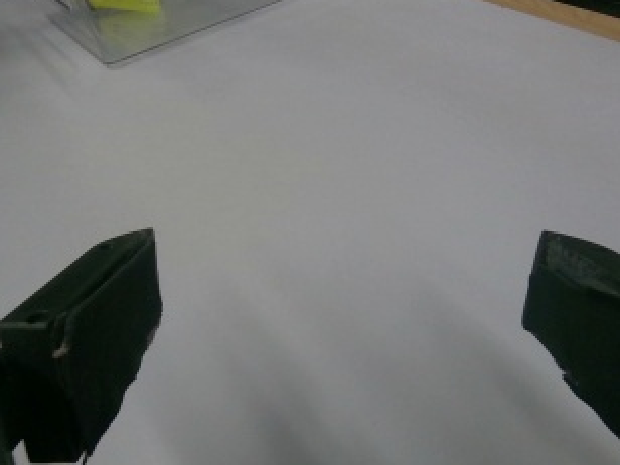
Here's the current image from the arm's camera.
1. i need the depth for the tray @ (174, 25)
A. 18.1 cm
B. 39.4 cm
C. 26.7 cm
B.
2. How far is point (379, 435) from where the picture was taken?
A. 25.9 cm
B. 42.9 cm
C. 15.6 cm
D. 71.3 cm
C.
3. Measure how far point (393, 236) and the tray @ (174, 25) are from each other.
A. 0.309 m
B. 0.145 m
A.
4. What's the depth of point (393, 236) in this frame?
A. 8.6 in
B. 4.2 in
A.
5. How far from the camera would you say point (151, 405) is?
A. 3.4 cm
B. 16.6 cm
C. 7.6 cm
B.
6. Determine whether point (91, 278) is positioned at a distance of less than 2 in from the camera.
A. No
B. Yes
A.
